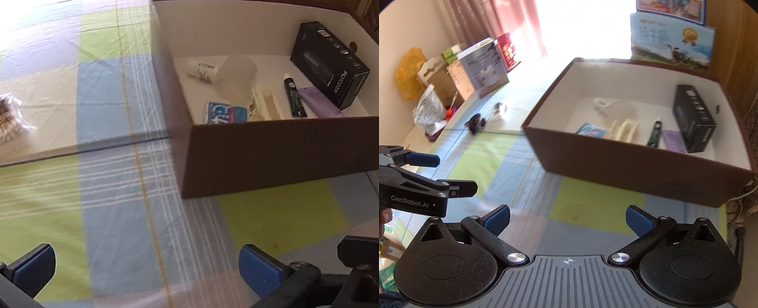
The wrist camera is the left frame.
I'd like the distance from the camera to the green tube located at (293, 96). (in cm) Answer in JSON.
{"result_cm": 41.2}
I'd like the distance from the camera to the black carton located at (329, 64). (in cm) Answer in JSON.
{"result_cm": 39.8}
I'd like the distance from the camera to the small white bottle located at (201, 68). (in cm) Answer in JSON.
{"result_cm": 40.5}
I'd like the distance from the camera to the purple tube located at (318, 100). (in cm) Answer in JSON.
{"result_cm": 40.6}
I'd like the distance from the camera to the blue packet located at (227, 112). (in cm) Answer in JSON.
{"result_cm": 34.9}
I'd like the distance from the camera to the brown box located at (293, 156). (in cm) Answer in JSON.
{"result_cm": 28.0}
